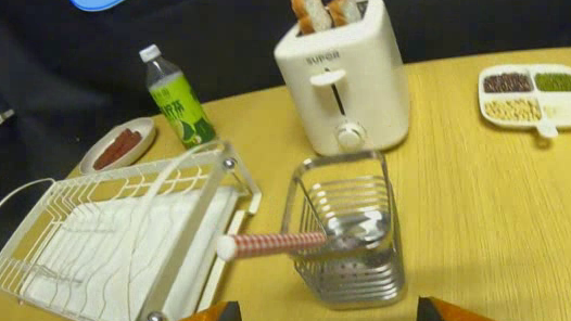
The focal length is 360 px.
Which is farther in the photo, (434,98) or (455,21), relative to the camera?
(455,21)

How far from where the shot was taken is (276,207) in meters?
0.399

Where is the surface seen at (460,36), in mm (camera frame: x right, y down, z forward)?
(342, -291, 610)

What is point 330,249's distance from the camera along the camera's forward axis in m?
0.211

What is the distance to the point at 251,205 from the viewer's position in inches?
16.14

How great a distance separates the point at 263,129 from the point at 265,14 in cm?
29.6

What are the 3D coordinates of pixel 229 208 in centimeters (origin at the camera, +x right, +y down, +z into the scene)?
(-6.5, 6.2, 39.9)

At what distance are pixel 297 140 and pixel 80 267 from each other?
38.1 centimetres

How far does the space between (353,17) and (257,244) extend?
0.320m

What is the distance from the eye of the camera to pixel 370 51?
328mm

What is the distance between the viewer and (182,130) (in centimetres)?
54.4

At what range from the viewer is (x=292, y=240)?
206 mm

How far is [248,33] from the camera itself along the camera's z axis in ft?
2.288

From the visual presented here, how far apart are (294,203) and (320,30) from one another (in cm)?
25.4

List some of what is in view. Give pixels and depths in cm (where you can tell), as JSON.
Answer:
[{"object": "spoon", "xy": [279, 244], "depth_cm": 19.8}, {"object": "counter", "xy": [548, 251], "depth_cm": 21.8}, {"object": "wire basket", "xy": [349, 230]}, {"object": "dish rack", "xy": [122, 246], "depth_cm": 43.4}]

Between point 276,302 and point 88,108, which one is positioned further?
point 88,108

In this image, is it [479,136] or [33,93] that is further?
[33,93]

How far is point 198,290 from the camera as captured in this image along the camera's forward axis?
1.024 ft
